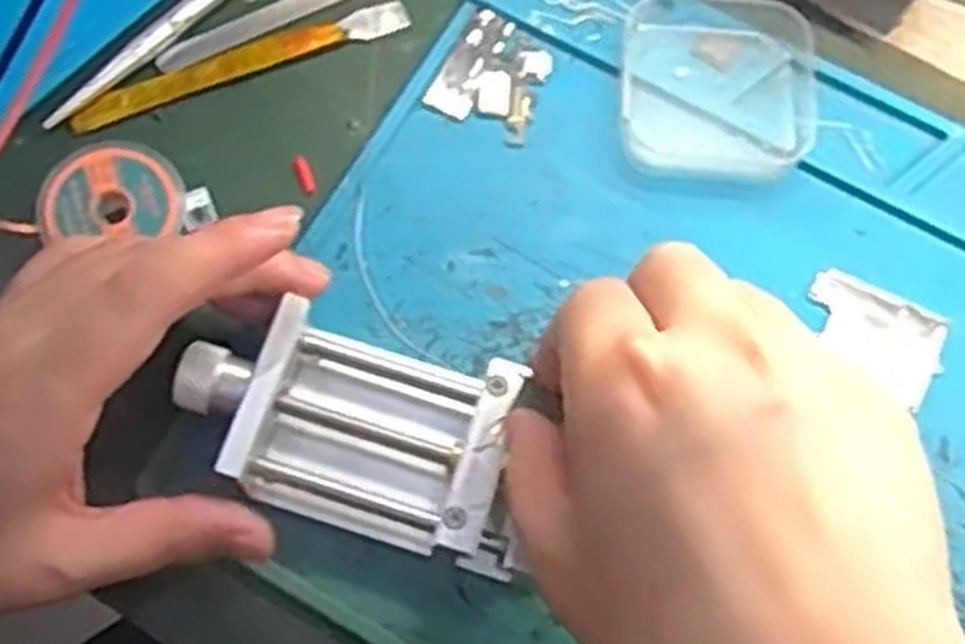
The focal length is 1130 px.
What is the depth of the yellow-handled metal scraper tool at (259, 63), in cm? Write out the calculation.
Opposite edges: (68, 120), (407, 11)
Actual size parallel to the image plane: about 12.4 cm
Apparent size = sqrt((407 - 68)^2 + (120 - 11)^2) = 356 px
Depth = focal length * actual size / apparent size = 1130 * 12.4 / 356 = 39.4 cm
